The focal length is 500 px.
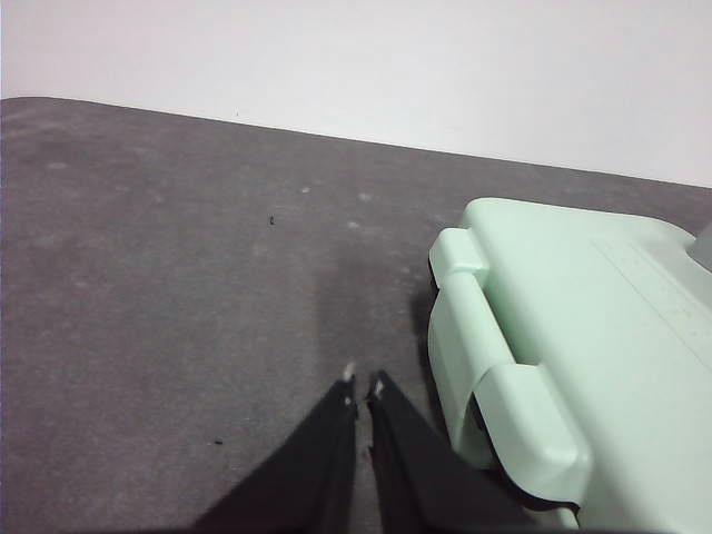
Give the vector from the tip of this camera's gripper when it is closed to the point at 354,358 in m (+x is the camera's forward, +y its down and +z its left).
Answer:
(0.197, 0.028, 0.007)

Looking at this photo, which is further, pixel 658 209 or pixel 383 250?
pixel 658 209

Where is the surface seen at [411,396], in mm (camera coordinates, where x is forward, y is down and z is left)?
(300, 77, -28)

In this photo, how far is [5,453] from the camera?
22.9 cm

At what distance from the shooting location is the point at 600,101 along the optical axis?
0.703 m

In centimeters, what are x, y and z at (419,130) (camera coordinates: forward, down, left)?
(70.7, -19.2, -7.8)

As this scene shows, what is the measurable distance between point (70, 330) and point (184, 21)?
45.7 centimetres

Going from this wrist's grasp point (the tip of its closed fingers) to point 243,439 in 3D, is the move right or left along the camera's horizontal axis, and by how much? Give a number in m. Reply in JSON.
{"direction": "left", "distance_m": 0.062}

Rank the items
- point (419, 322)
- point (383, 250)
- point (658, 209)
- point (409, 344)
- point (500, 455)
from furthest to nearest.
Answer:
point (658, 209), point (383, 250), point (419, 322), point (409, 344), point (500, 455)

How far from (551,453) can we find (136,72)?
2.158 feet

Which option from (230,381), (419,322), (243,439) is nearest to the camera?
(243,439)

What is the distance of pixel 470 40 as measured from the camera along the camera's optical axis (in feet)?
2.117

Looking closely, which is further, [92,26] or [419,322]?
[92,26]

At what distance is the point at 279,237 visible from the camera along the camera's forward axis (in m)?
0.435

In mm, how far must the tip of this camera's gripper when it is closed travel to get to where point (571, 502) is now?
106

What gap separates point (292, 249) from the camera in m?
0.420

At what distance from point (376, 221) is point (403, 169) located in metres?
0.162

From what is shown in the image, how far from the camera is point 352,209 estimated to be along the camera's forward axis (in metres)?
0.506

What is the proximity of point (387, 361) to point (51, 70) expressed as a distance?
0.592 metres

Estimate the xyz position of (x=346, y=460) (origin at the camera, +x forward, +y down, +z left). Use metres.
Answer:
(0.098, 0.037, 0.003)

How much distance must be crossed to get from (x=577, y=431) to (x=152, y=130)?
1.900ft

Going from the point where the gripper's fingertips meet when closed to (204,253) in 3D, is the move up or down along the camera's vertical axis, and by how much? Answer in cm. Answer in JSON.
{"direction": "up", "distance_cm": 4.1}

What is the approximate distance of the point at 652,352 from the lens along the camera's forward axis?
0.727 feet

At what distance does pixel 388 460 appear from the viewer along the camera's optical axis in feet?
0.291

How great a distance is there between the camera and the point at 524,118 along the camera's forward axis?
70.9 cm

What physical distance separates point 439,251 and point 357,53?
0.430 meters
